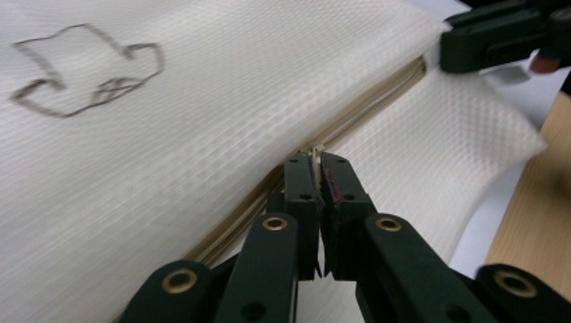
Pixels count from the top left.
Prompt: The spot at 404,222 is it farther from camera than the spot at 116,179?
Response: no

Prompt: The spot at 133,57 is less than 400 mm from camera, true?
Response: yes

Prompt: Determine whether the spot at 112,120 is located at a distance greater than 260 mm from the camera.
Response: no

Prompt: Distance from the spot at 54,42 to the spot at 404,222 (mm)? A rough figure will do.
Response: 188 mm

Prompt: distance the spot at 133,57 and the spot at 488,43
Report lengths in mm. A rough figure will do.
Response: 181 mm

Prompt: Let me know the depth of the spot at 488,43. Report lengths in mm. A rough figure will do.
Response: 141 mm

Prompt: Give the 3D distance separating the spot at 194,78 and the spot at 112,120. Report lengths in mm. A rough figure will do.
Response: 44 mm

Prompt: Looking at this photo, what's the depth of the spot at 194,78 (mm)? A rough figure will do.
Response: 147 mm

